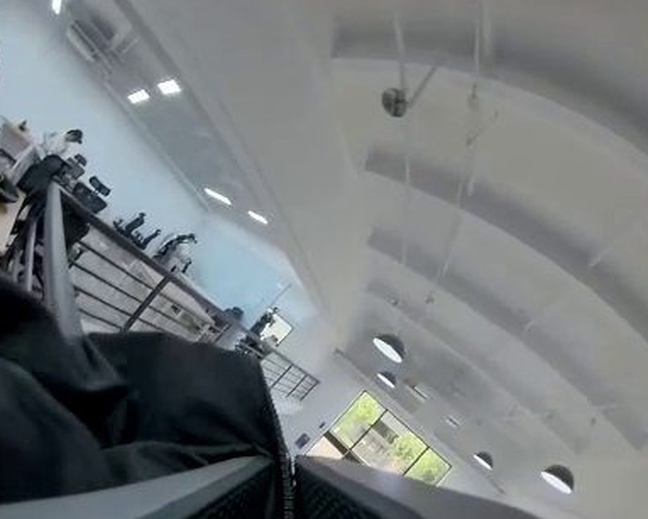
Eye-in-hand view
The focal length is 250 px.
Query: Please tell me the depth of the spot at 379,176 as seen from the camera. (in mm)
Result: around 3476 mm
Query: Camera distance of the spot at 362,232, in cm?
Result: around 459.1 cm
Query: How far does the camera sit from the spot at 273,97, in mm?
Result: around 2241 mm
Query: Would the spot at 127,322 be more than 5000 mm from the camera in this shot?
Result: no
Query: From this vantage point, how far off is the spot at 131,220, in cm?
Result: around 588.9 cm
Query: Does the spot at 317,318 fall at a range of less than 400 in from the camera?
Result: yes
